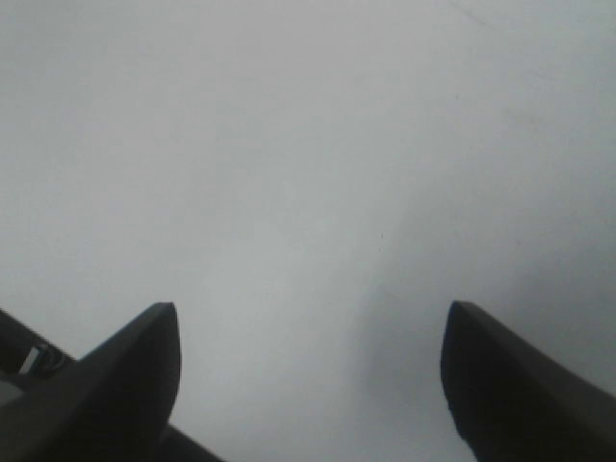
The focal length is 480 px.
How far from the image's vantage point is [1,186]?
0.976 feet

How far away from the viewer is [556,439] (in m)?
0.072

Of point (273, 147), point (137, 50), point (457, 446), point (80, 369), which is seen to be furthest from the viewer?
point (137, 50)

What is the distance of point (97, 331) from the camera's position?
269mm

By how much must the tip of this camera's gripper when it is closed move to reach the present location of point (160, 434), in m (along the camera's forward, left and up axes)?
(-0.011, 0.034, -0.019)

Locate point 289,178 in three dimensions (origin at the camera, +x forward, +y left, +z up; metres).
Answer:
(0.259, 0.010, 0.018)

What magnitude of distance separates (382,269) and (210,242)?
0.094 m

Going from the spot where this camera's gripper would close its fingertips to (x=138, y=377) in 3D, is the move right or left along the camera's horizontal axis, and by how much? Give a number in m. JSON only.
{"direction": "left", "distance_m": 0.033}

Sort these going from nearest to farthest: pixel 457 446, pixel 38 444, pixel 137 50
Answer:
pixel 38 444
pixel 457 446
pixel 137 50

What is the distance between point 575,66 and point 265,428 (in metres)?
0.235

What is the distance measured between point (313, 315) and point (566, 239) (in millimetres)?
125

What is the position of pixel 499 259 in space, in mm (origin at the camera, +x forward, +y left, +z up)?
(230, -91, -23)

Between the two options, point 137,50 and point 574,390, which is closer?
point 574,390

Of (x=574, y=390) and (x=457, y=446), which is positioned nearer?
(x=574, y=390)

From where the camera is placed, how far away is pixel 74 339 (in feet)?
0.890

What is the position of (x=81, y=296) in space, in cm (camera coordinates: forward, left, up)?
(27.4, 12.8, -4.8)

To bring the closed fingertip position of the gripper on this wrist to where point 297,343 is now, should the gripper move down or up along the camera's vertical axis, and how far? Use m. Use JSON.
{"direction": "down", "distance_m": 0.035}

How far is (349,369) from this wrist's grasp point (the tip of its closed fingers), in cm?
12.6

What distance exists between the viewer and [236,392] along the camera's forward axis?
0.246 m

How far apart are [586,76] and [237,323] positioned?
213 millimetres

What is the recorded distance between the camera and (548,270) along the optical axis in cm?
22.5

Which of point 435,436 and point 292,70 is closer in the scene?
point 435,436

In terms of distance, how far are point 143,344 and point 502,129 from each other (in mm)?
205

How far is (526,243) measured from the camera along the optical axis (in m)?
0.228

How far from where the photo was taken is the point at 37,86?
0.305 m

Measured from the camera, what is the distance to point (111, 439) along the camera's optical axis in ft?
0.273

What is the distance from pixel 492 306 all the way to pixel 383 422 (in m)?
0.075
